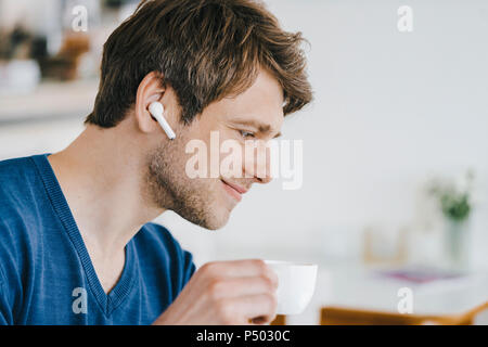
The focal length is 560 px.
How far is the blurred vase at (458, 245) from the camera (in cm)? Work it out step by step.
Edges: (457, 219), (456, 271)
Physical size: about 17.2 cm
Size in pixels = sqrt((457 - 456)^2 + (271 - 219)^2) = 52 px
Distance from the camera = focal length * physical size / size in pixels = 560 * 17.2 / 52 = 185.2 cm
